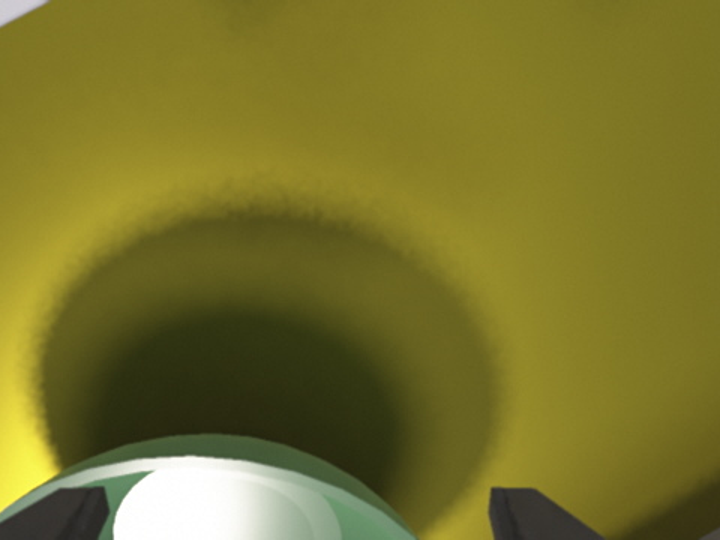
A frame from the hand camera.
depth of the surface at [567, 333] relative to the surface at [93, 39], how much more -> ~1.3 in.
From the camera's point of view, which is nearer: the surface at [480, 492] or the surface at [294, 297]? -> The surface at [294, 297].
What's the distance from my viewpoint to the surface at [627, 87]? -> ~5.4 in.
